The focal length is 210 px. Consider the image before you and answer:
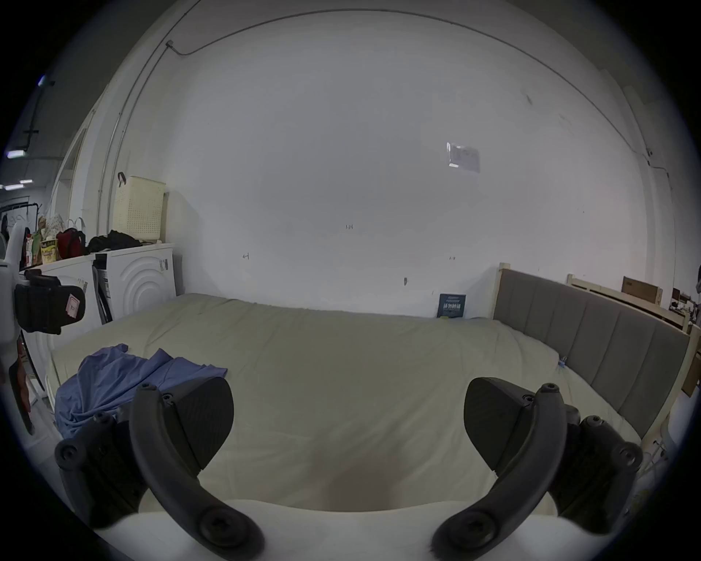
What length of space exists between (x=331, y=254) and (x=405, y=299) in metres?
0.501

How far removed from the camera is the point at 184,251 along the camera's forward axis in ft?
4.044

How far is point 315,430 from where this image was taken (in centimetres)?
35.5

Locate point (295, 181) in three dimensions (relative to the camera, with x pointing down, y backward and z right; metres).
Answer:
(-0.584, -1.105, -0.322)

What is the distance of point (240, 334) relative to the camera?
725 mm

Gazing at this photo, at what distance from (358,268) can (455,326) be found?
61.0cm

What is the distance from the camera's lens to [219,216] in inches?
46.03

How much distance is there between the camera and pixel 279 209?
1139 millimetres

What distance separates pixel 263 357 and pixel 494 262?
1.328 meters

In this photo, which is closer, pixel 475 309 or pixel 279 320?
pixel 279 320

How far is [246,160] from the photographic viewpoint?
1093mm

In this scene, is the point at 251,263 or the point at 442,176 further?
the point at 251,263

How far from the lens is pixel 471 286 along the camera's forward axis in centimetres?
113.6

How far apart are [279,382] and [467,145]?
5.019ft

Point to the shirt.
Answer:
(125,380)

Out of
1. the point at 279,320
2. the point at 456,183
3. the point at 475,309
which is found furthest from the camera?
the point at 475,309

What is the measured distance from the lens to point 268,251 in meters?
1.187

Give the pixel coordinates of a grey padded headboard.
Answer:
(592, 340)

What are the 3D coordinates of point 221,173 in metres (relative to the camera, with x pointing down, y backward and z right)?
(-0.732, -1.117, -0.888)
